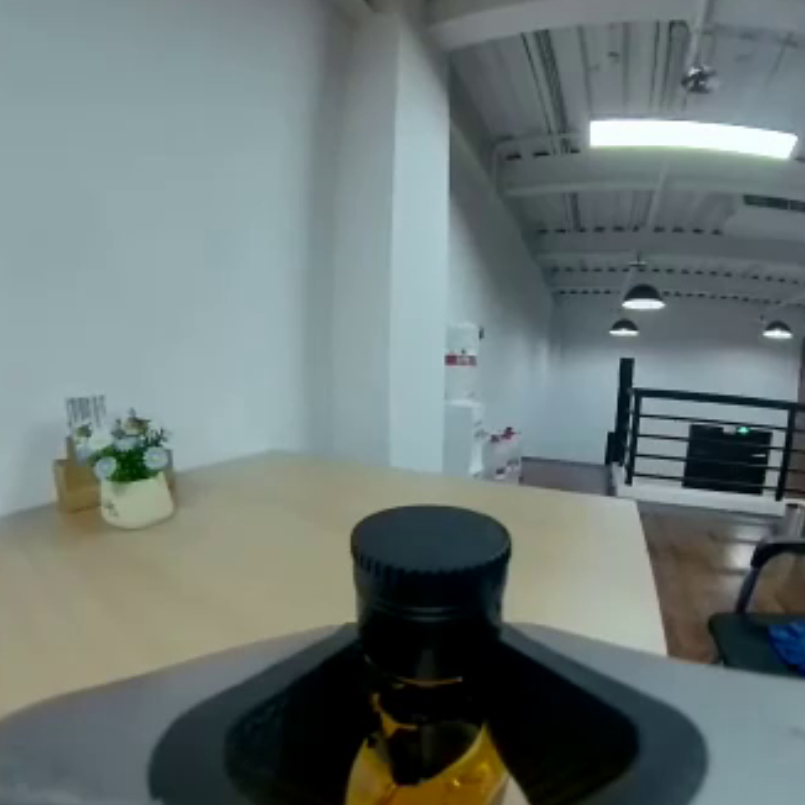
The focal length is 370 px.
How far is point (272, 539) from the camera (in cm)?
51.0
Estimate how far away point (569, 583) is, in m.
0.41
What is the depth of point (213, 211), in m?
0.82
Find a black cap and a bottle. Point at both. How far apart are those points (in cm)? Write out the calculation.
Black cap: at (428, 566), depth ≈ 8.1 cm
Bottle: at (428, 724), depth ≈ 8.8 cm
Offset across the image ≈ 5.1 cm
Depth offset = 8.8 − 8.1 = 0.7 cm
Distance = √(offset across the image² + depth offset²) = √(5.1² + 0.7²) = 5.1 cm
